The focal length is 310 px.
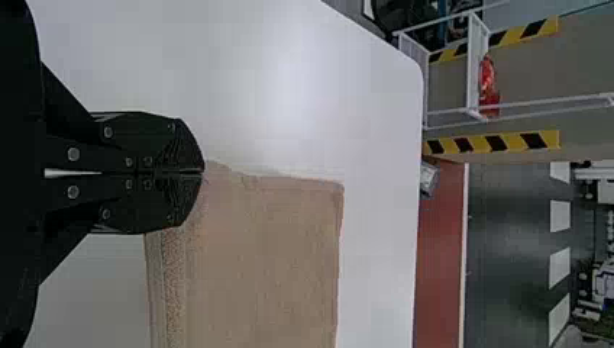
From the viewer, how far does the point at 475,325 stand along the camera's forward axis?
9.906ft

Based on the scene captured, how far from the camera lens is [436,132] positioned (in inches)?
82.92

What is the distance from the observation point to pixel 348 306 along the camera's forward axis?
477 millimetres

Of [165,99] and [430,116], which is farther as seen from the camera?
[430,116]

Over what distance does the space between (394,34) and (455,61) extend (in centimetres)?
47.1

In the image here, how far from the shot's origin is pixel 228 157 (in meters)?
0.35

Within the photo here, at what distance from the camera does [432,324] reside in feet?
7.92

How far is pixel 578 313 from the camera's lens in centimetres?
657.1

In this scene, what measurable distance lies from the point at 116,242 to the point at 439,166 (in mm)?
2551

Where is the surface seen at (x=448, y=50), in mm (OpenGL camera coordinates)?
(950, 826, -2099)

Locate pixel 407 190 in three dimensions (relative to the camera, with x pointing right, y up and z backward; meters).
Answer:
(0.187, -0.033, -0.583)

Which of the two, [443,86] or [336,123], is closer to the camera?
[336,123]

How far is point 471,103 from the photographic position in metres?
1.66

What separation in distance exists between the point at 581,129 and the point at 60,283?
207.8 cm

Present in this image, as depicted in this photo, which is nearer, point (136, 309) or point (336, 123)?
point (136, 309)

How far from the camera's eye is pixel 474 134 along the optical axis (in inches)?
75.94

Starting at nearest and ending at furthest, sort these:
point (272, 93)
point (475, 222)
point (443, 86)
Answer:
1. point (272, 93)
2. point (443, 86)
3. point (475, 222)

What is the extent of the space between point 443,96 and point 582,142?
79.3 centimetres

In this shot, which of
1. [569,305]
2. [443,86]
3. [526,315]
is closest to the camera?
[443,86]

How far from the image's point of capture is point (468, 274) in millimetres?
2902

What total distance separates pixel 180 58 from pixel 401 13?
2096 millimetres

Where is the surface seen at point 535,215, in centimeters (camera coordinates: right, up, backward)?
(335.7, -62.8, -457.5)

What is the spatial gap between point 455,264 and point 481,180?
3.122 feet
